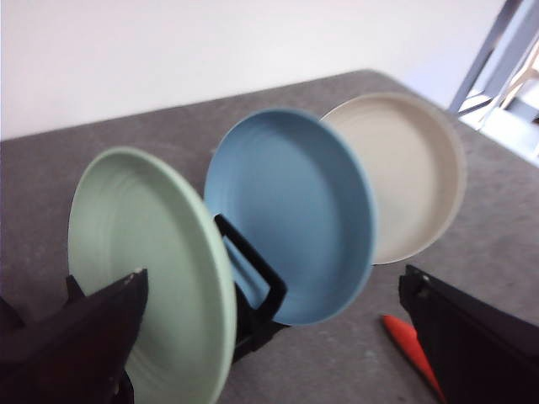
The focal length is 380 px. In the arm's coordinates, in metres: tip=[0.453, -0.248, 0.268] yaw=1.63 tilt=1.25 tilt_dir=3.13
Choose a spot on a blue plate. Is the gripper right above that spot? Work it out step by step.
Blue plate: at (285, 180)
Going straight down, the gripper lands: below the image
Error right in the image: about 0.032 m
Error up in the image: about 0.224 m
Image right, in the arm's axes = (cos(yaw), sin(yaw)) = (cos(1.63), sin(1.63)) = (-0.059, 0.998)
Image up, in the arm's axes = (-sin(yaw), cos(yaw)) = (-0.998, -0.059)
Move = error right * image right + error up * image up = 0.032 * (-0.059, 0.998) + 0.224 * (-0.998, -0.059) = (-0.225, 0.019) m
Target = tip + move = (0.453, -0.248) + (-0.225, 0.019) = (0.228, -0.229) m
Length of the move = sqrt((-0.225)^2 + 0.019^2) = 0.226 m
Lined up (within 0.02 m)? 0.226 >= 0.02, so no
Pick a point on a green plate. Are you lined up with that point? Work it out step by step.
Green plate: at (137, 216)
Going straight down, the gripper lands: below the image
Error right in the image: about -0.091 m
Error up in the image: about 0.147 m
Image right, in the arm's axes = (cos(yaw), sin(yaw)) = (cos(1.63), sin(1.63)) = (-0.059, 0.998)
Image up, in the arm's axes = (-sin(yaw), cos(yaw)) = (-0.998, -0.059)
Move = error right * image right + error up * image up = -0.091 * (-0.059, 0.998) + 0.147 * (-0.998, -0.059) = (-0.141, -0.099) m
Target = tip + move = (0.453, -0.248) + (-0.141, -0.099) = (0.312, -0.347) m
Length of the move = sqrt((-0.141)^2 + (-0.099)^2) = 0.172 m
Lined up (within 0.02 m)? 0.172 >= 0.02, so no
